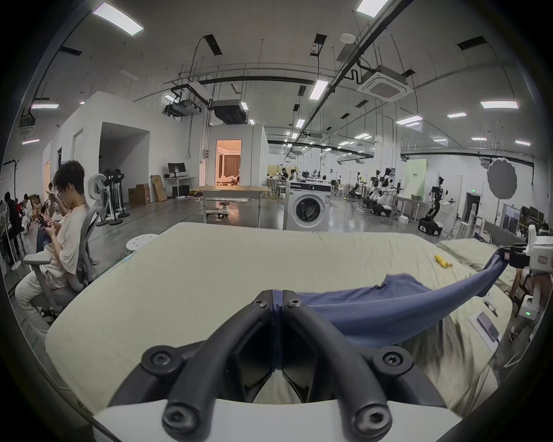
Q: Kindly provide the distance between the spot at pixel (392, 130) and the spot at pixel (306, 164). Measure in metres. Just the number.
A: 4.73
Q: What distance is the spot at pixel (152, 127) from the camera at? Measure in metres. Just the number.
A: 3.60
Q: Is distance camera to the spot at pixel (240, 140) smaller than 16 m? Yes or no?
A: Yes.
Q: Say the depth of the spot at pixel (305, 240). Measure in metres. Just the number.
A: 0.95
